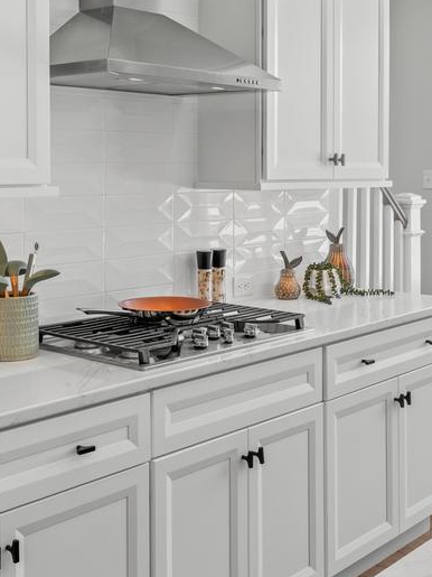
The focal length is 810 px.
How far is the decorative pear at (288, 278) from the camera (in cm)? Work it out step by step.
Endpoints: (295, 256), (286, 301)
Real span: about 18.9 cm
Span in the image = sqrt((295 - 286)^2 + (301 - 256)^2) = 46 px
Depth = focal length * real span / span in the image = 810 * 18.9 / 46 = 332.8 cm
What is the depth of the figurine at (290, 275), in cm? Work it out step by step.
Endpoints: (285, 251), (282, 300)
Real span: about 20.4 cm
Span in the image = sqrt((285 - 282)^2 + (300 - 251)^2) = 49 px
Depth = focal length * real span / span in the image = 810 * 20.4 / 49 = 337.2 cm
